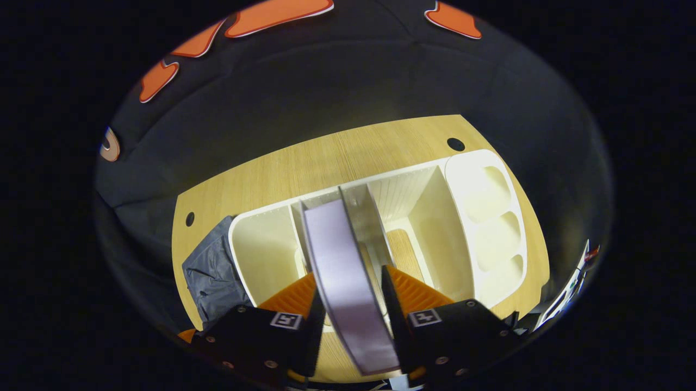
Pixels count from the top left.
which farther the spot at (417, 255) vs the spot at (215, 166): The spot at (215, 166).
the spot at (475, 282) z distance from camera: 13.5cm.
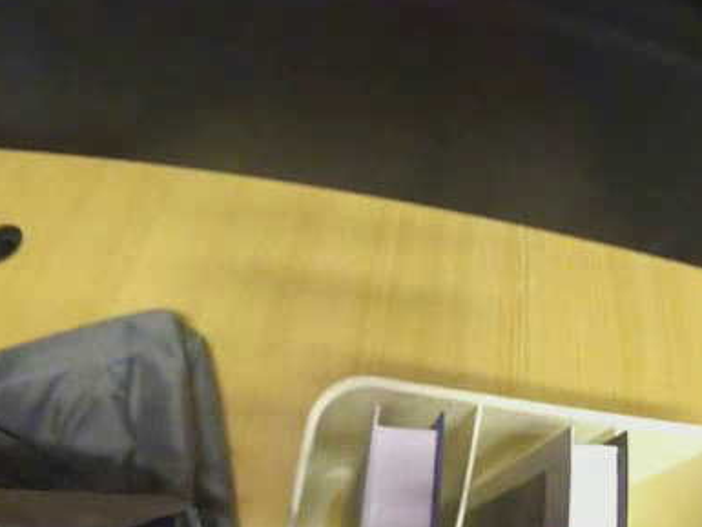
which farther the spot at (119, 210) vs the spot at (39, 385): The spot at (119, 210).
the spot at (281, 84) z distance from camera: 49.0cm.
